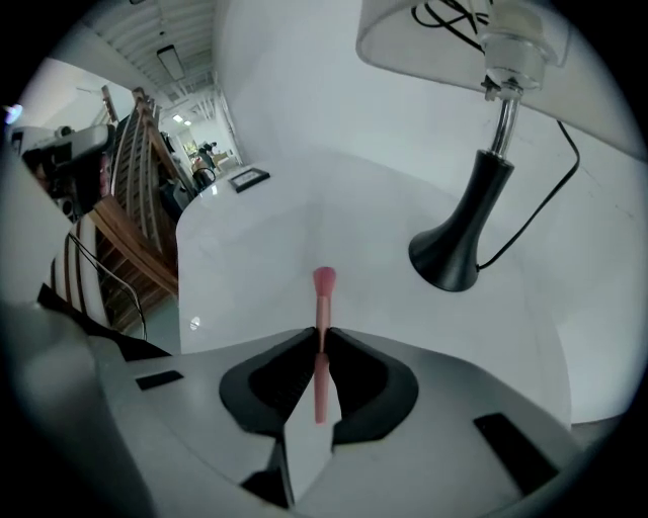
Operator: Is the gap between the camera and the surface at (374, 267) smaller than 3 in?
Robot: no
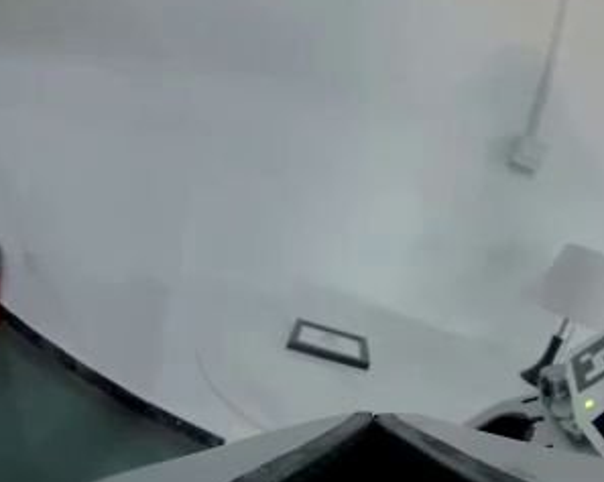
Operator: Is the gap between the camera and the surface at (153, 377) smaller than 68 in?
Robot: yes
